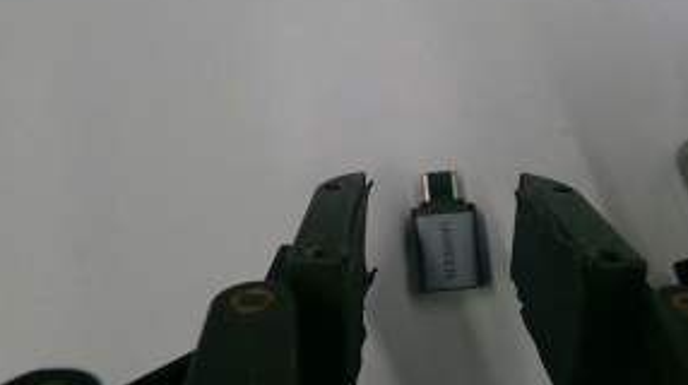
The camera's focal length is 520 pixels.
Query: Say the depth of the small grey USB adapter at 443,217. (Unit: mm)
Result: About 113 millimeters
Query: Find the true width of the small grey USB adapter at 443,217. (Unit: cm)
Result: About 1.3 centimeters
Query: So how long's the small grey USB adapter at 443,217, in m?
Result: About 0.026 meters
